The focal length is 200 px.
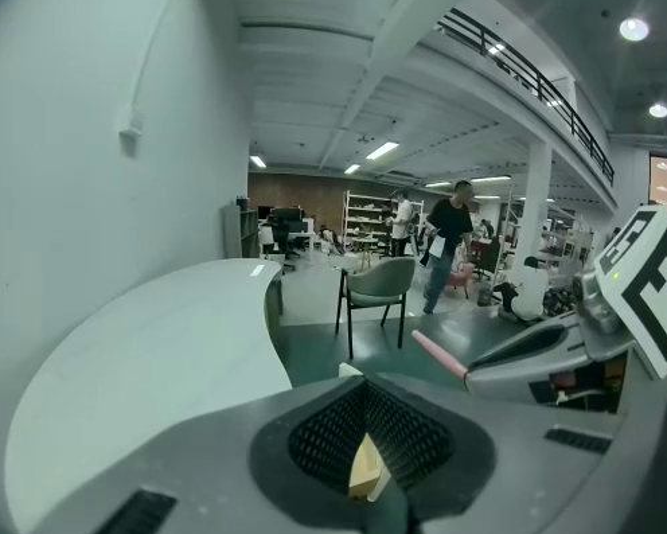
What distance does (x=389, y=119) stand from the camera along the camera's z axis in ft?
9.164

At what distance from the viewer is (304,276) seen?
3.800 meters

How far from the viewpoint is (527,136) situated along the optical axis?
1.756 meters

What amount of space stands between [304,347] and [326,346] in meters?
0.169

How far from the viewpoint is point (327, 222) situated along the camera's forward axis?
5.443 metres

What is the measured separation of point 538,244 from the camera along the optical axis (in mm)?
2041

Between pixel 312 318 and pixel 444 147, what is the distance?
3.964 metres

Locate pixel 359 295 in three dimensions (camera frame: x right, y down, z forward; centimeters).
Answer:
(17.5, 19.2, 135.7)

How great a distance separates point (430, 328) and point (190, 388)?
203.6 centimetres

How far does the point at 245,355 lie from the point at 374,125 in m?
3.895

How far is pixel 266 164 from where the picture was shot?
5.096 meters

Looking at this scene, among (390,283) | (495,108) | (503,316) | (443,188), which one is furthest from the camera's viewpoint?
(443,188)

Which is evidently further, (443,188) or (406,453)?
(443,188)

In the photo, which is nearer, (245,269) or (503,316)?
(245,269)

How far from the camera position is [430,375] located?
1.217m

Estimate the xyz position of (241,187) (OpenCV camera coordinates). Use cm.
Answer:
(-100.6, -85.4, 209.1)

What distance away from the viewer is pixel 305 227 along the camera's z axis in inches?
178.49

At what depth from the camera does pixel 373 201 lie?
16.976 feet

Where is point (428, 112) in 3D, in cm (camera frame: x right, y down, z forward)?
(129.3, -227.8, 236.1)

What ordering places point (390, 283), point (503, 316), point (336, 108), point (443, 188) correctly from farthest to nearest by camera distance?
point (443, 188) > point (336, 108) > point (503, 316) > point (390, 283)

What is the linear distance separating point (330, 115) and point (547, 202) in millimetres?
3644

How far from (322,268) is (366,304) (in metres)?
3.041

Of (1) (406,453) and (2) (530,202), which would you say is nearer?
(1) (406,453)
